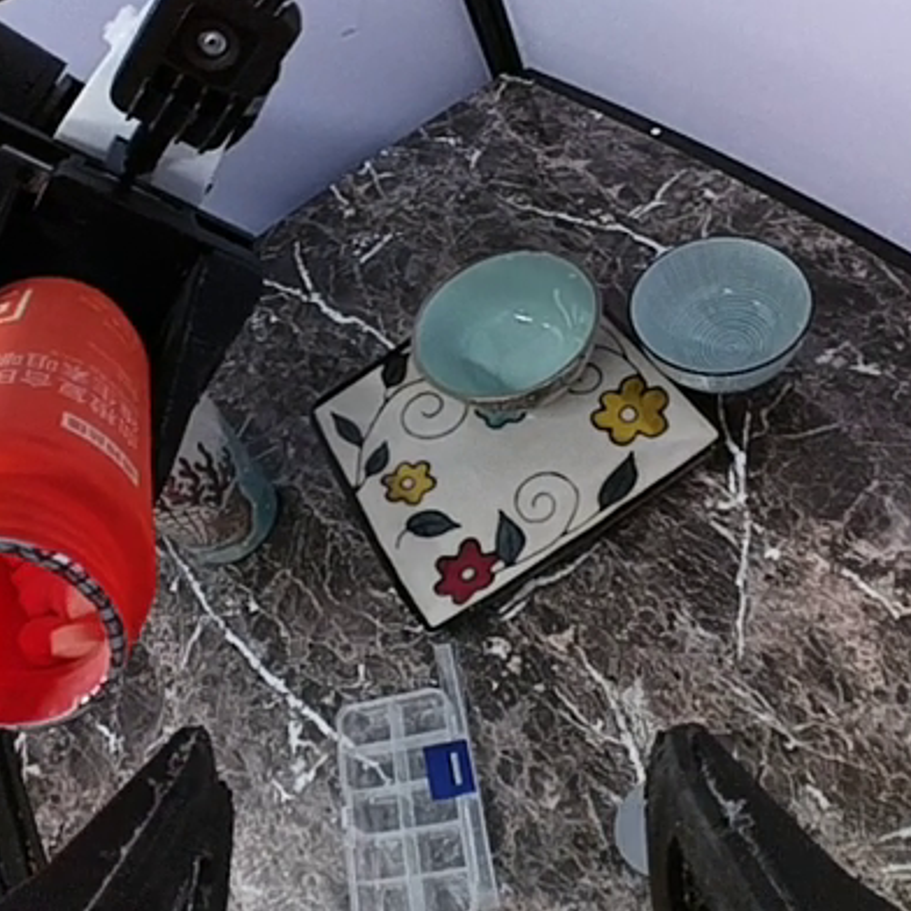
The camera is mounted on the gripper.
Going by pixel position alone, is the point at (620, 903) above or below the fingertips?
In the photo, the point at (620, 903) is below the fingertips.

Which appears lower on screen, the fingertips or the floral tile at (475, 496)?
In the photo, the fingertips appear lower than the floral tile at (475, 496).

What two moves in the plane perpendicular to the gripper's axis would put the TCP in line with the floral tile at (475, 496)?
To center the floral tile at (475, 496) on the tool axis, the gripper moves 22 millimeters to the right and 194 millimeters down.

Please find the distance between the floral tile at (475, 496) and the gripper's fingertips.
The floral tile at (475, 496) is located 392 millimeters from the end effector's fingertips.

